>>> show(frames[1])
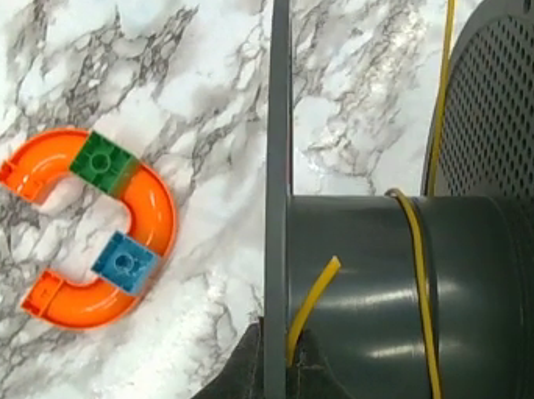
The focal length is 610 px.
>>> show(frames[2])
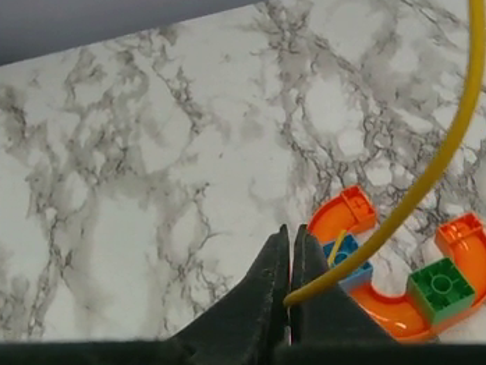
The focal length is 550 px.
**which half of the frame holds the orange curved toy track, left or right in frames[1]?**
Left.

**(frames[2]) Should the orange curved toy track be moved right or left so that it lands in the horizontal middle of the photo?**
Left.

